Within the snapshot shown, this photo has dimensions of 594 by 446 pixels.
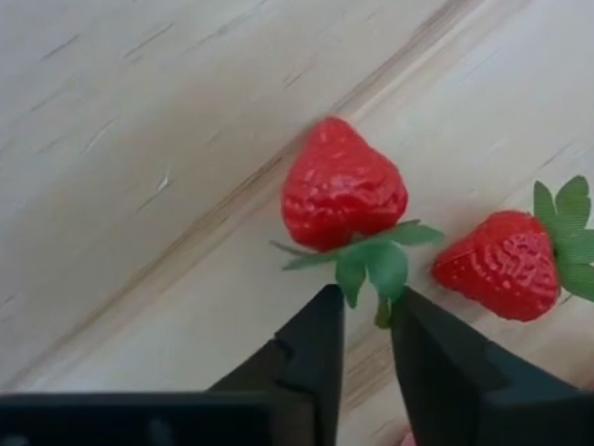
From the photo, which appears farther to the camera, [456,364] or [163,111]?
[163,111]

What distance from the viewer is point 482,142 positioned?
13.8 cm

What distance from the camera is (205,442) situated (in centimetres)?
3.6

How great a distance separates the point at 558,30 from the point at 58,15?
0.495 ft

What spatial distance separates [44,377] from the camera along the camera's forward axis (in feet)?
0.41

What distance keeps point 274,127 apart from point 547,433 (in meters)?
0.10

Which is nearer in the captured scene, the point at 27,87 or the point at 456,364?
the point at 456,364

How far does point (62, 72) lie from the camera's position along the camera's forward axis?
0.386 feet

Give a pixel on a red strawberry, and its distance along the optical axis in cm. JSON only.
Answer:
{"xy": [343, 184], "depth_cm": 9.9}

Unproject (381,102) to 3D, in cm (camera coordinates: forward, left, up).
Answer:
(13.1, -2.6, 3.7)

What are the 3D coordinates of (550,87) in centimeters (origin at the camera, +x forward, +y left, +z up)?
(14.0, -8.6, 4.6)

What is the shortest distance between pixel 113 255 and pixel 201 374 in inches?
1.72

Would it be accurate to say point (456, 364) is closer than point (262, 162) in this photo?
Yes

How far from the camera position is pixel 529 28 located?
0.14 metres

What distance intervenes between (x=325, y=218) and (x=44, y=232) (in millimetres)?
77

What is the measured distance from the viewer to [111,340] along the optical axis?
127mm

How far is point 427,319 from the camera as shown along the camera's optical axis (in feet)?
0.27

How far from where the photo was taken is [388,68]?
0.13 meters
